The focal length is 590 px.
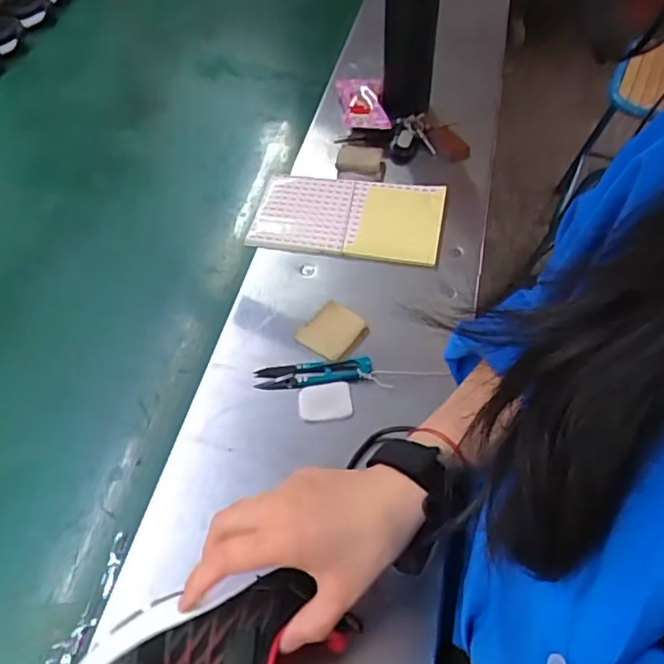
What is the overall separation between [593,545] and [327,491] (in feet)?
0.591

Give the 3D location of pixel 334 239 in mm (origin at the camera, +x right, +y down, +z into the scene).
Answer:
(3, -102, 649)

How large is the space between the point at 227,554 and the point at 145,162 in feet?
1.885

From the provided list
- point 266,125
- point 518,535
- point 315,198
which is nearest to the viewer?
point 518,535

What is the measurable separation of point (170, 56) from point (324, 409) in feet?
2.405

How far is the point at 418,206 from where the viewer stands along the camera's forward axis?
675 mm

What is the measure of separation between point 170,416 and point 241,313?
121 millimetres

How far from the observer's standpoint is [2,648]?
17.41 inches

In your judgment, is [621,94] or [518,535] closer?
[518,535]

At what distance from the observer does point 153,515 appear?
19.06 inches

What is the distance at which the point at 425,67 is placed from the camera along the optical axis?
81.2 centimetres

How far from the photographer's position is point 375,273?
0.619 m

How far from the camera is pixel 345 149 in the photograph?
2.388 ft

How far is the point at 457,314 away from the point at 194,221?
1.113 ft

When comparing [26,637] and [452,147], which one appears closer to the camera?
[26,637]

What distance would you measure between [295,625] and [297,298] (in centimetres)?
33.0

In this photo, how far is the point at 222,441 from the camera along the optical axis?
511 millimetres

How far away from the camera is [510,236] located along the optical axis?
60.13 inches

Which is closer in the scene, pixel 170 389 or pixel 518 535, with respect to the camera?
pixel 518 535

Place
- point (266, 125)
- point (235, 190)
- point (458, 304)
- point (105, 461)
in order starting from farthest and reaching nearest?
point (266, 125) > point (235, 190) > point (458, 304) > point (105, 461)

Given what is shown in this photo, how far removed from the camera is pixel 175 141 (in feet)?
2.546

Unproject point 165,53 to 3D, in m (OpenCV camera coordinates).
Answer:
(-0.277, -0.462, 0.980)

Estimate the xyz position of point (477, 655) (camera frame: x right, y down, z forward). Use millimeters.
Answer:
(86, 192, 348)
